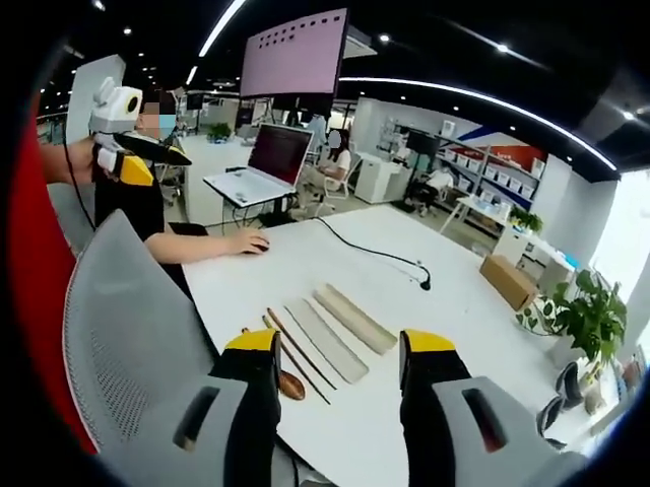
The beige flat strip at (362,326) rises 0.9 inches from the tabletop.
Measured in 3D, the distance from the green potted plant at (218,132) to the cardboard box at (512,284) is 138.9 inches.
